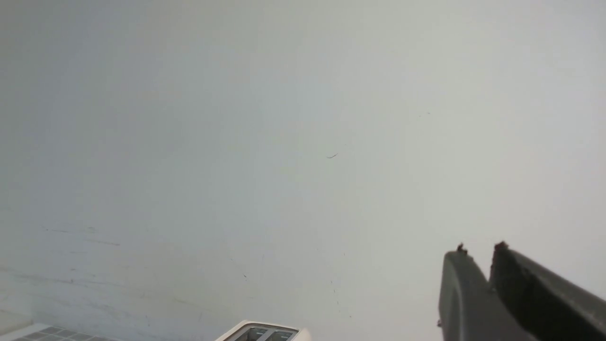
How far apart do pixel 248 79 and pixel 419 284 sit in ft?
1.643

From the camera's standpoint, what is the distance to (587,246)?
699 mm

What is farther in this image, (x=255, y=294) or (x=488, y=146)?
(x=255, y=294)

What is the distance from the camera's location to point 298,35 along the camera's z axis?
806 millimetres

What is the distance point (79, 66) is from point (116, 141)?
184 mm

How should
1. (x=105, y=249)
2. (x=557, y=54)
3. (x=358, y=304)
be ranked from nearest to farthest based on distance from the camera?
(x=557, y=54), (x=358, y=304), (x=105, y=249)

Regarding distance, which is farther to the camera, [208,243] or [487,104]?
[208,243]

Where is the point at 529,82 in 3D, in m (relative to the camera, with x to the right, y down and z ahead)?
(0.356, -0.158, 0.709)

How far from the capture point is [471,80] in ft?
2.398

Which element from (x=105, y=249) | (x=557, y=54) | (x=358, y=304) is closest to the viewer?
(x=557, y=54)

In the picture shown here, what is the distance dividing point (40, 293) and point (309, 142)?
0.743 metres

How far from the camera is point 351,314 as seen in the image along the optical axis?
0.813m

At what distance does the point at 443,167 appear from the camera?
750 mm

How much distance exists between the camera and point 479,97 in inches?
28.70

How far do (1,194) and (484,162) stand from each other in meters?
1.053

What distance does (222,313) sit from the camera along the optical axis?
0.892 meters

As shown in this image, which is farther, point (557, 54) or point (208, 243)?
point (208, 243)

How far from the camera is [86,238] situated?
0.963 m

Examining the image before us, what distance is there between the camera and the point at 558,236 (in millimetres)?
710

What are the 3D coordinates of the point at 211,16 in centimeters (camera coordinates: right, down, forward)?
(-19.8, -31.8, 84.9)

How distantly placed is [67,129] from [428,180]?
0.775 meters

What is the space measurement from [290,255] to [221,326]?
0.726 feet

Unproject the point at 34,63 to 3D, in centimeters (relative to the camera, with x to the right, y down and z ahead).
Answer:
(-61.9, -25.7, 96.1)
